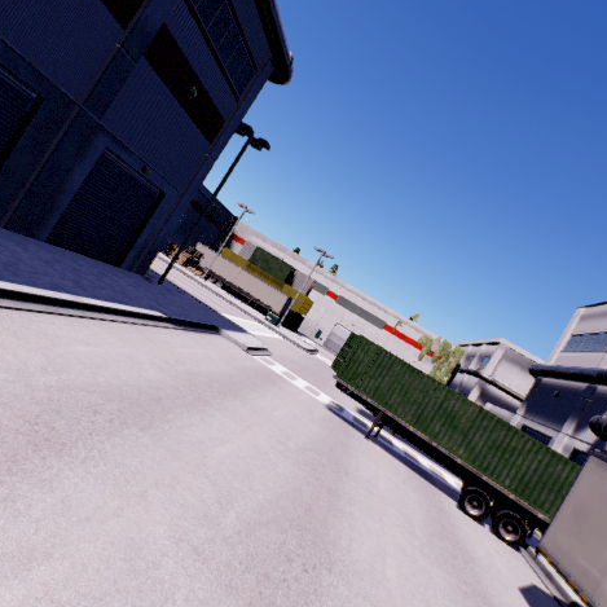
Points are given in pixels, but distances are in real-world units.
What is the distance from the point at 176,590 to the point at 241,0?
2149 centimetres

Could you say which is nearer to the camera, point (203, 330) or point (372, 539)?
point (372, 539)

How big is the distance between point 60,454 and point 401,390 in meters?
14.1

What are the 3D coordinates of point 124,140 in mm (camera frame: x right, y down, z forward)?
(-7262, -6624, 16639)

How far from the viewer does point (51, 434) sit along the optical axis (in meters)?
5.52

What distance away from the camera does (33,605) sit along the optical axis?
335cm

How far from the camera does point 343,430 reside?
1652cm

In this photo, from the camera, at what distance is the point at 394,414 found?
17122 millimetres

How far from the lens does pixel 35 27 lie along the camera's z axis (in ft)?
38.1

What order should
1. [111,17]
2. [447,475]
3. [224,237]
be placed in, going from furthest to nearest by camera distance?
[224,237] > [447,475] > [111,17]

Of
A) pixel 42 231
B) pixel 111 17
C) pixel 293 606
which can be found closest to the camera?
pixel 293 606

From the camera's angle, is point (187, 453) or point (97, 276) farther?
point (97, 276)

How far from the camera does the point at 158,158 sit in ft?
62.1

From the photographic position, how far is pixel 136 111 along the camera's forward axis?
16374 millimetres

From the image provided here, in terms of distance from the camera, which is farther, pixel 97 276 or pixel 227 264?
pixel 227 264

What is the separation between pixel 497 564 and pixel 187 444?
972 centimetres

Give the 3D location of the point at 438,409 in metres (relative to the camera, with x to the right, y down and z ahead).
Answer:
(5.34, 4.21, 16.59)

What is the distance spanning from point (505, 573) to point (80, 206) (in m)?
19.3

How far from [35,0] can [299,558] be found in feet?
49.4

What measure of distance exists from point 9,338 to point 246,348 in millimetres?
13414

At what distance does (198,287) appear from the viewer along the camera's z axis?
1527 inches

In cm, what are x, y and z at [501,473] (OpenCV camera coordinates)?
(723, 619, 1530)

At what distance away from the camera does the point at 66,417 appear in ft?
20.0
